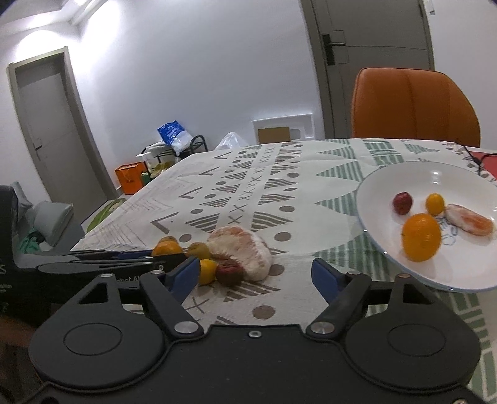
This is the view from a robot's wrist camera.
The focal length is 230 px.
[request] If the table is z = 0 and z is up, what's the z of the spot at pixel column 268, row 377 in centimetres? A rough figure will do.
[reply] 11
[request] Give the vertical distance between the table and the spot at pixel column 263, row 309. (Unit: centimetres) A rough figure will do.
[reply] 0
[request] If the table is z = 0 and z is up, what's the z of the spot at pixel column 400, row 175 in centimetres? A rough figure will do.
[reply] 3
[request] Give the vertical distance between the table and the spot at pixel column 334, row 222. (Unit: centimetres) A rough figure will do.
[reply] 0
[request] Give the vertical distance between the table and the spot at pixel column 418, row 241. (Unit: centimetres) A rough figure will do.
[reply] 3
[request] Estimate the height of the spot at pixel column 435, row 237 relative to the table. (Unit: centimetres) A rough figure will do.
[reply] 3
